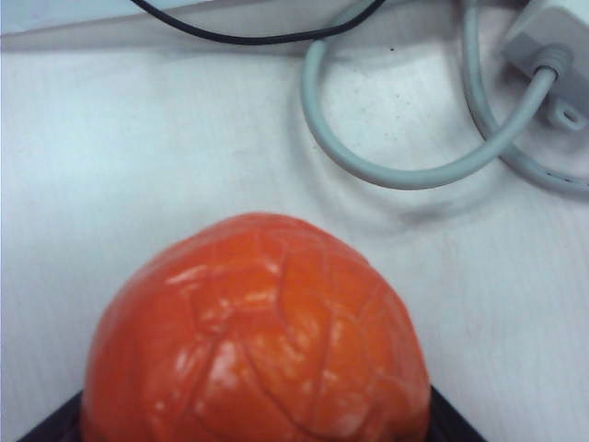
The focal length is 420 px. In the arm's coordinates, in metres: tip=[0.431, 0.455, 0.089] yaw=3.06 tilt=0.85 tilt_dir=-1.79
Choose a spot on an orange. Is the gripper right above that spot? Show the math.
Orange: at (259, 331)
Going straight down, the gripper lands at: (260, 382)
Offset right in the image ≈ -0.002 m
Offset up in the image ≈ 0.010 m
Image right, in the arm's axes = (cos(yaw), sin(yaw)) = (cos(3.06), sin(3.06)) = (-0.997, 0.082)
Image up, in the arm's axes = (-sin(yaw), cos(yaw)) = (-0.082, -0.997)
Move = offset right · image right + offset up · image up = -0.002 · (-0.997, 0.082) + 0.010 · (-0.082, -0.997) = (0.001, -0.010) m
New position = tip + move = (0.431, 0.455) + (0.001, -0.010) = (0.432, 0.445) m
Length of the move = √(0.001² + (-0.010)²) = 0.010 m
Lined up (within 0.02 m)? 0.010 < 0.02, so yes
